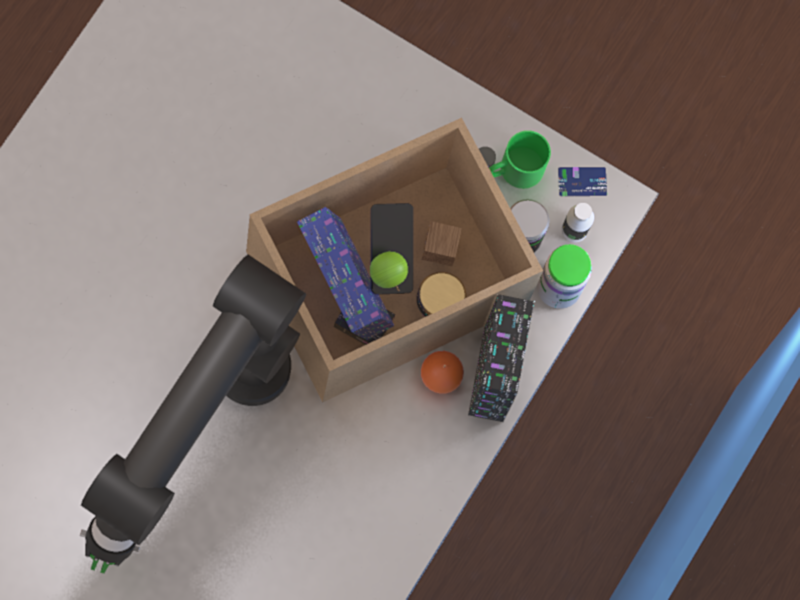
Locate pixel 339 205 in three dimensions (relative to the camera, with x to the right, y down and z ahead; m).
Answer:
(-0.105, -0.163, 4.992)

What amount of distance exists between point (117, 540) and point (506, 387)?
697 millimetres

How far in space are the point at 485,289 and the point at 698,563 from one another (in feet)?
3.765

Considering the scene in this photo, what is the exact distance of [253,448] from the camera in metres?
4.942

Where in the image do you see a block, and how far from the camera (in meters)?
(441, 243), 5.006 meters

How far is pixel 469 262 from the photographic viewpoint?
5059 mm

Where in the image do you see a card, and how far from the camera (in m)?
(582, 181), 5.118 m

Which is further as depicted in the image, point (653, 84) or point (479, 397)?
point (653, 84)

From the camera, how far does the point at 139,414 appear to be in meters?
4.942

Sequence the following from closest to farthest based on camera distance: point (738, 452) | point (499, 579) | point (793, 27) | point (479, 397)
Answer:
1. point (738, 452)
2. point (479, 397)
3. point (499, 579)
4. point (793, 27)

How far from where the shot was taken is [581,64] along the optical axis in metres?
5.994

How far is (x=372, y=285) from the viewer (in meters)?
4.886

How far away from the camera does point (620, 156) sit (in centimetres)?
594.6

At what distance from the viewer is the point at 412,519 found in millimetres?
4930

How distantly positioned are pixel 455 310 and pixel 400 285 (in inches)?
5.37

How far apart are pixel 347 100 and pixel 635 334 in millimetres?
1012

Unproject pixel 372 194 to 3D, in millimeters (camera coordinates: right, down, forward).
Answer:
(-48, -184, 5030)

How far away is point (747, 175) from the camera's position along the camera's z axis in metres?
5.957

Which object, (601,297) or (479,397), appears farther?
(601,297)
